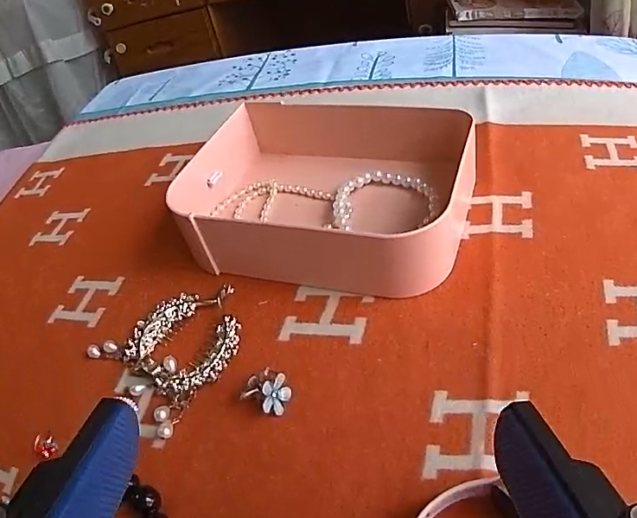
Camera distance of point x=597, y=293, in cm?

26.1 cm

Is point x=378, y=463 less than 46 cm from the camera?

yes

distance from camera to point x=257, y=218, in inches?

14.3 in

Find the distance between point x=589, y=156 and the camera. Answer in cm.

34.5 cm

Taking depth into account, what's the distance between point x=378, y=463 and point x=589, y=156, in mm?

267 mm

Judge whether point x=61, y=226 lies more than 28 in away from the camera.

no

